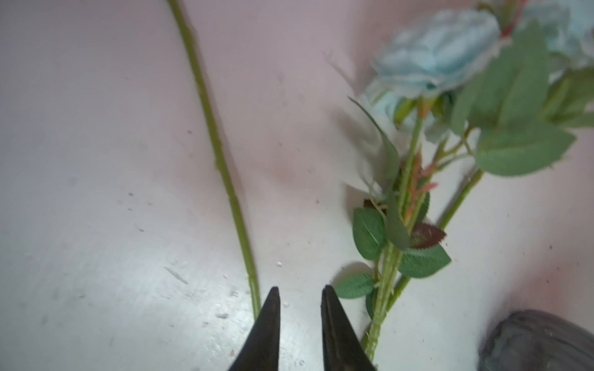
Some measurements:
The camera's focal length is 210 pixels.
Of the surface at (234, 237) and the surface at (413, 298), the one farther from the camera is the surface at (413, 298).
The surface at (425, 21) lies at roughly 4in from the camera.
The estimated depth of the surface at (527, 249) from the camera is 8in.
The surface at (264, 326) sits 3in from the camera.
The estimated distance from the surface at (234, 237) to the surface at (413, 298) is 6in.
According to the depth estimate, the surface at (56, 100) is 4in from the camera.
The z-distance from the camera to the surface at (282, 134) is 5in.
